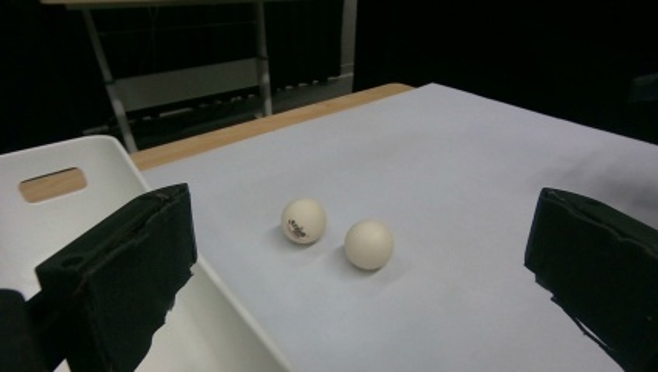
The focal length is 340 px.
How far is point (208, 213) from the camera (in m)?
0.335
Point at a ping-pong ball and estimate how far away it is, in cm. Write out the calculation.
Pixel: (303, 216)
Edges: (281, 220), (325, 220)
Apparent span = 325 - 281 = 44 px
Actual span: about 3.7 cm
Depth = focal length * actual span / apparent span = 340 * 3.7 / 44 = 28.6 cm
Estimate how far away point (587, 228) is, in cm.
7.0
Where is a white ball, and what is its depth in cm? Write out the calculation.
Pixel: (368, 237)
Edges: (345, 244), (393, 244)
Apparent span = 393 - 345 = 48 px
Actual span: about 3.8 cm
Depth = focal length * actual span / apparent span = 340 * 3.8 / 48 = 26.9 cm
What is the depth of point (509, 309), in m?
0.250
